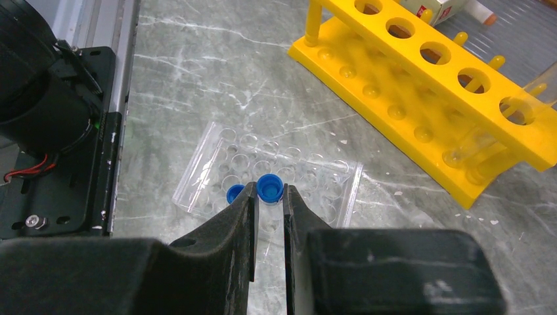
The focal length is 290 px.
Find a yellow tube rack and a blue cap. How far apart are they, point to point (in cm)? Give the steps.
Yellow tube rack: pixel (376, 70), depth ≈ 28.9 cm
Blue cap: pixel (269, 183), depth ≈ 13.7 cm
Gap in the image plane ≈ 14.2 cm
Depth gap = 28.9 − 13.7 = 15.2 cm
Total distance = √(gap in the image plane² + depth gap²) = √(14.2² + 15.2²) = 20.8 cm
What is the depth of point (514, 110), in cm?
18.2
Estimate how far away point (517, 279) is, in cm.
22.3
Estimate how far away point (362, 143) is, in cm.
27.2
